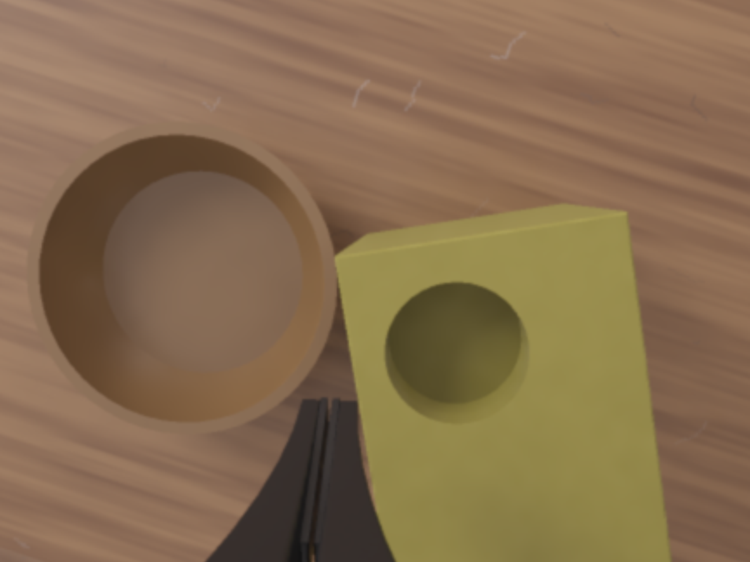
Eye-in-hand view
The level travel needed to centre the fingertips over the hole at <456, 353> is 1 inch.
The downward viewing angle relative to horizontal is 82°.
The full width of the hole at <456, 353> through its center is 1 inch.
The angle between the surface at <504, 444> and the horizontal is 0°.
